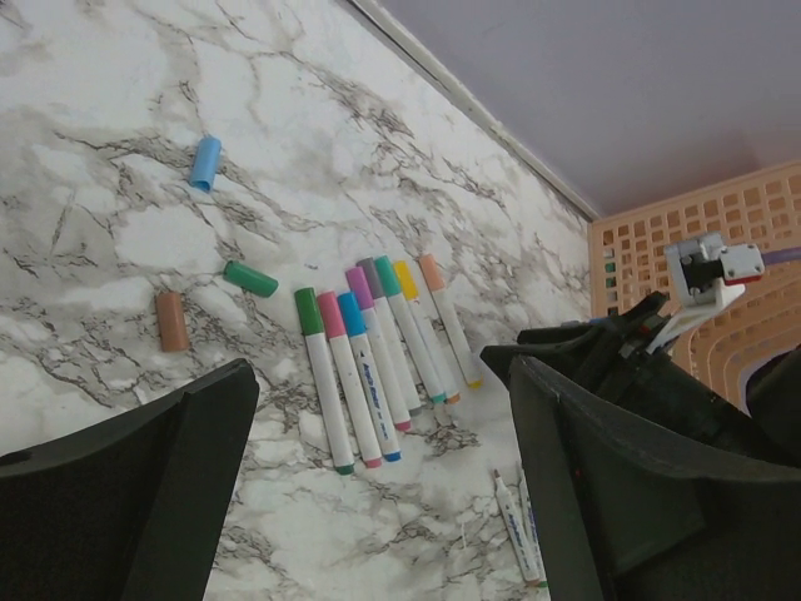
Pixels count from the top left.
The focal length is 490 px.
What advance is still needed to bring the fingertips level with the green cap located at (304, 297)? Round it.
13 cm
What direction, left or right, puts the gripper in line with the blue cylinder located at (204, 169)?
Left
From the wrist camera, does the orange-brown pen cap located at (427, 262) show up left or right of the gripper?
Right
If you want to line up with the green cap located at (304, 297), is it a left or a right move?
Left
